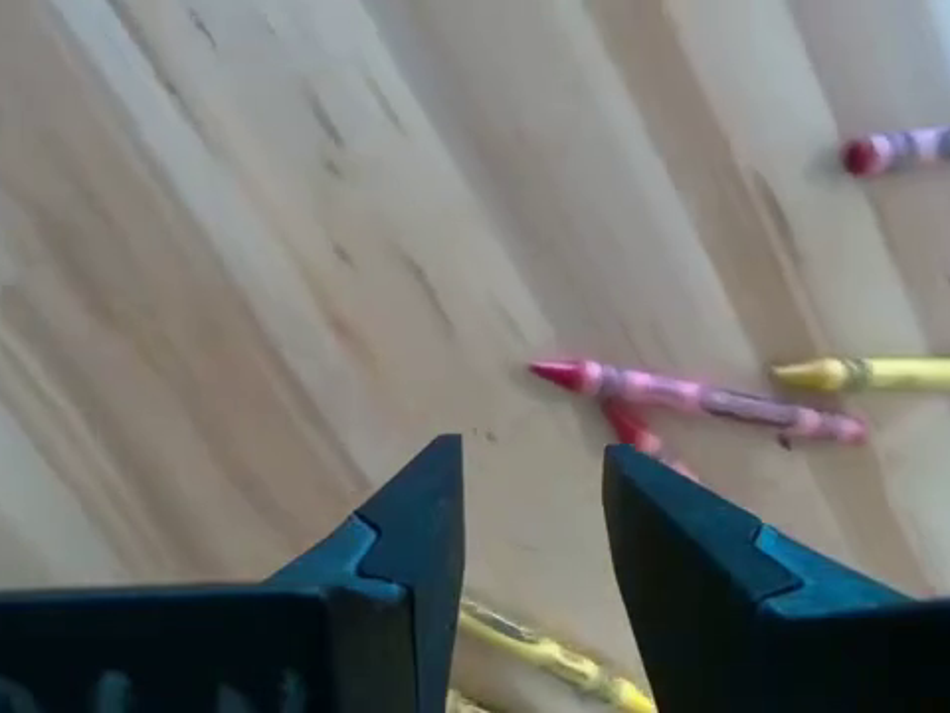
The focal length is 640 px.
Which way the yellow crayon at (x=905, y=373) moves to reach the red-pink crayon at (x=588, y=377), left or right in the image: left.
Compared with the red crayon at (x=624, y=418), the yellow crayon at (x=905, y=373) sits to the right in the photo.
